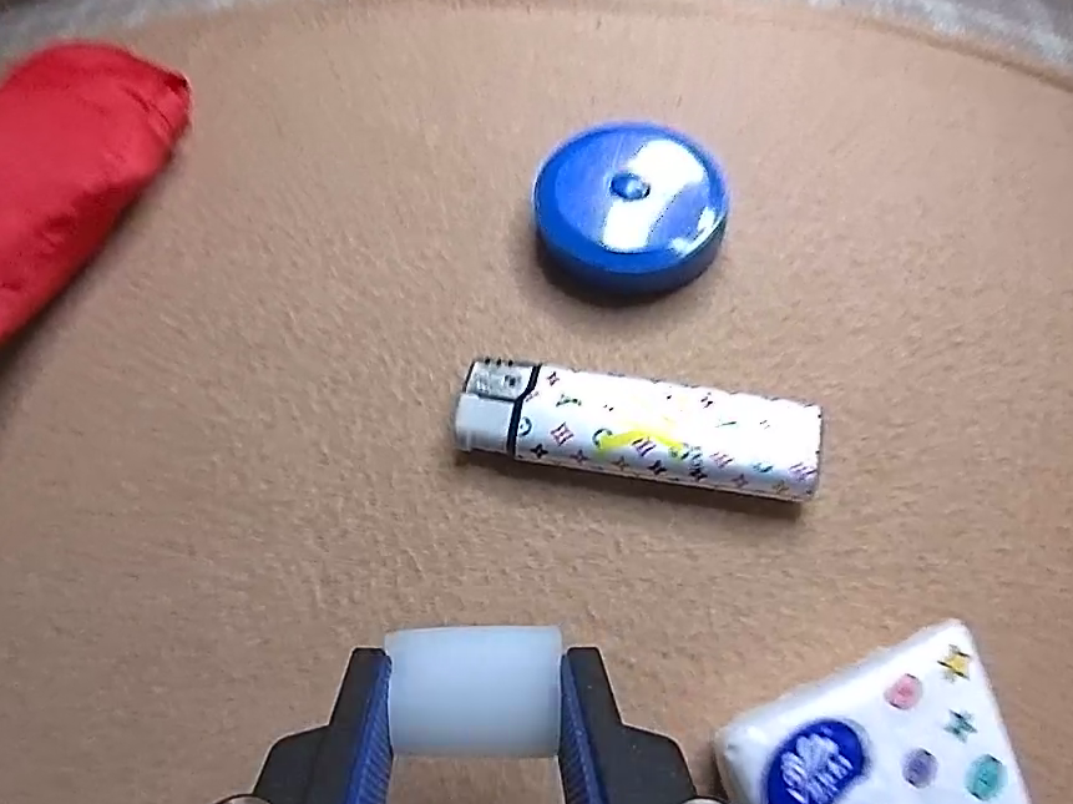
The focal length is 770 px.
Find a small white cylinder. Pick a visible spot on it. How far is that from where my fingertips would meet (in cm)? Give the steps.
Where the fingertips would meet: at (478, 685), depth ≈ 12.9 cm
Small white cylinder: at (471, 691), depth ≈ 11.3 cm
Ahead = object depth - fingertip depth = 11.3 - 12.9 = -1.6 cm
Right of the fingertips ≈ -0.1 cm
Down from the fingertips ≈ -0.4 cm
Distance = √(ahead² + right² + down²) = √((-1.6)² + (-0.1)² + (-0.4)²) = 1.7 cm
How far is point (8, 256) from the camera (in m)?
0.193
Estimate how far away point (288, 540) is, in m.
0.185
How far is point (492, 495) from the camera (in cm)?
17.8
